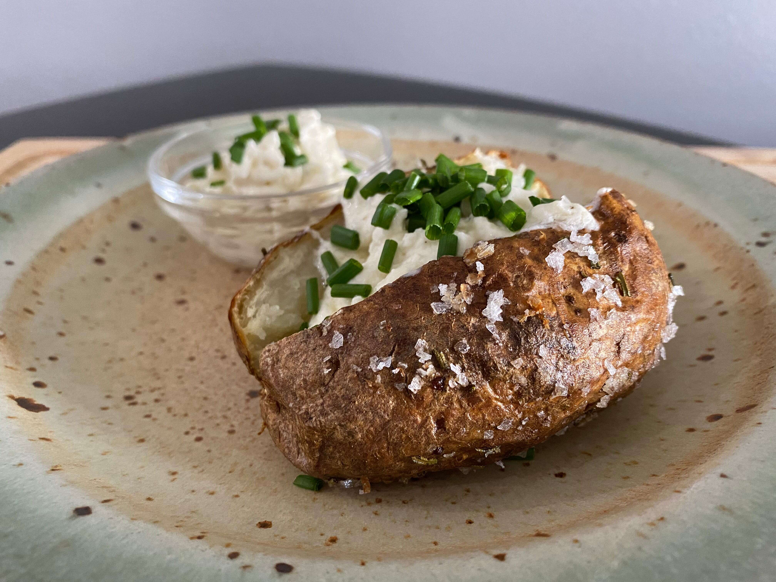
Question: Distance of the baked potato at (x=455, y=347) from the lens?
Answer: 19.8 centimetres

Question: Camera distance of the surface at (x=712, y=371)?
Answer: 23.0 centimetres

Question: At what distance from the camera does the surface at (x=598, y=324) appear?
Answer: 20.2 centimetres

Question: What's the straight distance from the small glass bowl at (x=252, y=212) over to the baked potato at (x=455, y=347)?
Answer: 10.6 centimetres

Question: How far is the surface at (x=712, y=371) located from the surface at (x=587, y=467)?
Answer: 4.7 centimetres

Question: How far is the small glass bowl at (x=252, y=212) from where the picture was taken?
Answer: 27.9 centimetres

